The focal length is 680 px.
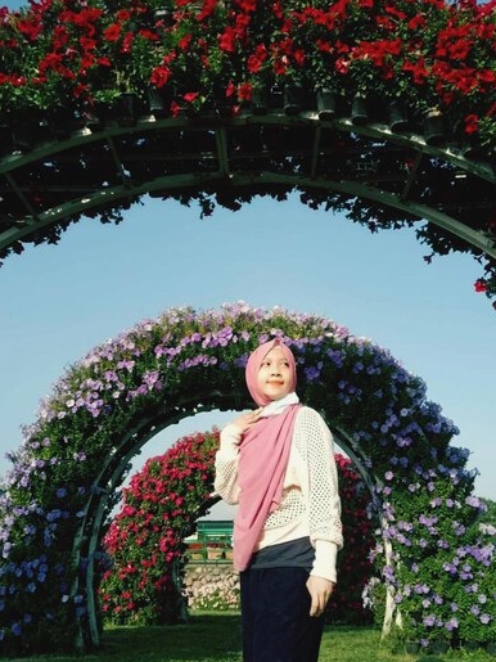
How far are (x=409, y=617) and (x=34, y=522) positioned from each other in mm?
3957

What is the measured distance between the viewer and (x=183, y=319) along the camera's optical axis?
715 cm

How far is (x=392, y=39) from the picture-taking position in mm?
4110

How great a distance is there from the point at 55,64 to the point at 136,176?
99cm

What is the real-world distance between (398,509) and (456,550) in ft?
2.22

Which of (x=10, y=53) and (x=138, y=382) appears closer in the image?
(x=10, y=53)

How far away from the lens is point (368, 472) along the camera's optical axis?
753cm

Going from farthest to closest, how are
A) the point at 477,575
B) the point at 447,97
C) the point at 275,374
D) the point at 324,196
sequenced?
the point at 477,575, the point at 324,196, the point at 447,97, the point at 275,374

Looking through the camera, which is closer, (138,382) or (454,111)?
(454,111)

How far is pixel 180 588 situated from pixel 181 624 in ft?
2.23

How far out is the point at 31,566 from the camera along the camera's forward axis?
6961mm

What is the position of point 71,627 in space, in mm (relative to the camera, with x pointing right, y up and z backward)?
(-1819, -3056, -7044)

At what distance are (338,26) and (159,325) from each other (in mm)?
3845

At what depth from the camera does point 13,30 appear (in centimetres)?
417

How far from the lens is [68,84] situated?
13.2 ft

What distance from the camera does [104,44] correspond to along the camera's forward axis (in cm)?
409

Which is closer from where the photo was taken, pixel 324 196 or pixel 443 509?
pixel 324 196

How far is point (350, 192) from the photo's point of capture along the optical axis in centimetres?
477

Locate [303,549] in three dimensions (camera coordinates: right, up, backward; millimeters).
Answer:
(203, -792, -2480)

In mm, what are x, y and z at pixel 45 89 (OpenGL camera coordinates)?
(-1189, 1419, -3999)

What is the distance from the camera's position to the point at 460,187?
4755mm

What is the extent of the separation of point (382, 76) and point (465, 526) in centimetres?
488

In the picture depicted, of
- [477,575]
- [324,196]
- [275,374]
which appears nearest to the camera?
[275,374]
